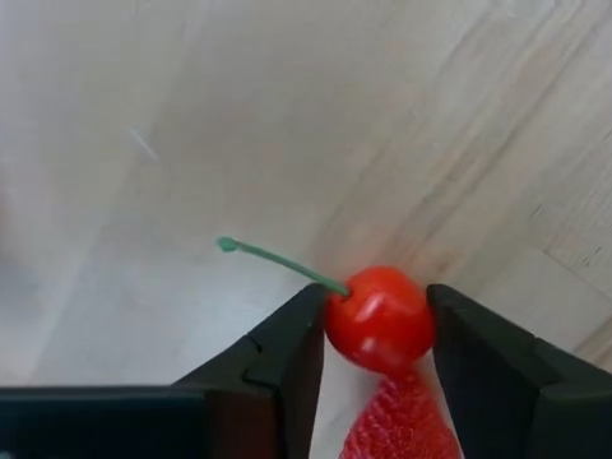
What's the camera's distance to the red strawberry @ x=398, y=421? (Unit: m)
0.102
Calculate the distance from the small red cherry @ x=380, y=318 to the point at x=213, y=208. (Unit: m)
0.046
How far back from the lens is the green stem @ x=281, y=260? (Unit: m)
0.102
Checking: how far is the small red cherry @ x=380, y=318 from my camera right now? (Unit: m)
0.093
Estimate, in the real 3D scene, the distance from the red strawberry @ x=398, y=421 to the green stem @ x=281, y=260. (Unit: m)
0.050
